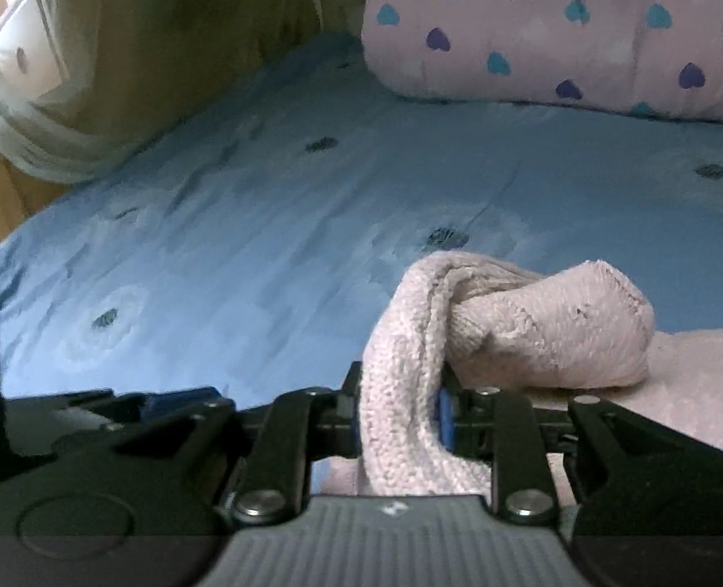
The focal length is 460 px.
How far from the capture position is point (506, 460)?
70 millimetres

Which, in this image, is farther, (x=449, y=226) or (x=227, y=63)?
(x=227, y=63)

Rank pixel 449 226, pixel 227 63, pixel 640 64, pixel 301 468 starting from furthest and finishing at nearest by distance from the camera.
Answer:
pixel 227 63 > pixel 640 64 > pixel 449 226 > pixel 301 468

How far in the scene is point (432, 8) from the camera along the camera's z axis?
0.66m

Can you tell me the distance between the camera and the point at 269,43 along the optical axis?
4.148 ft

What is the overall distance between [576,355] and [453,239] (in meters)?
0.30

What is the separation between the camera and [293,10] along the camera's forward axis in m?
1.30

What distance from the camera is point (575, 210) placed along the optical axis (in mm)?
438

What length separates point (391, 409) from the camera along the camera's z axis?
0.10m

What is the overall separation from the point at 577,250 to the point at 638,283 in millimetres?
72

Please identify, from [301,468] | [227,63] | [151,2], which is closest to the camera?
[301,468]

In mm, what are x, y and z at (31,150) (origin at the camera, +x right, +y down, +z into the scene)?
(-677, -271, 717)

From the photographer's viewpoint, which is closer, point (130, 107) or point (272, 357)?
point (272, 357)

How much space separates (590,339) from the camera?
15.4 cm

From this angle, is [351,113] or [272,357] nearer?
[272,357]

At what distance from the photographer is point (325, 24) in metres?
1.45

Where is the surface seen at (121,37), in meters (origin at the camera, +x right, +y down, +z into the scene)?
(-0.566, -0.570, 0.823)

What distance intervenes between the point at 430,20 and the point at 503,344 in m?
0.72

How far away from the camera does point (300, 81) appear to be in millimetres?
1220

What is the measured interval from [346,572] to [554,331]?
126 millimetres

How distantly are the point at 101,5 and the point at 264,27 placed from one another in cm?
58.6

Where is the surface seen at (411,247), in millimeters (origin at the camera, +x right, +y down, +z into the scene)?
(49, -45, 451)

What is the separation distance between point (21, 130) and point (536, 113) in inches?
38.28
